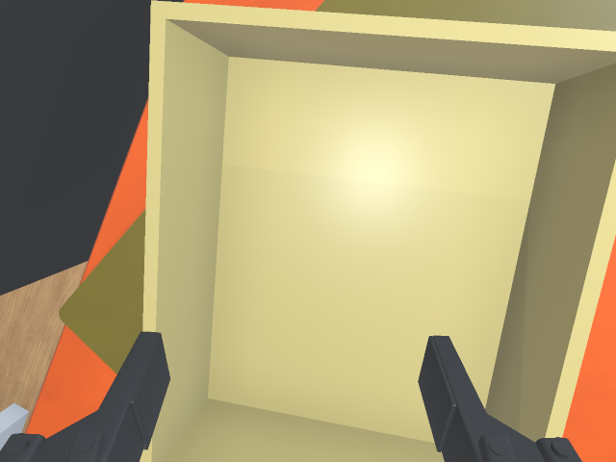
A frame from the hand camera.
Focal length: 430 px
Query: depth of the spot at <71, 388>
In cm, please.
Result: 35.1 cm
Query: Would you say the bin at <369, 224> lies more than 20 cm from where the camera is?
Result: yes
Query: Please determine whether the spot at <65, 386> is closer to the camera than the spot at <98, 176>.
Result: yes
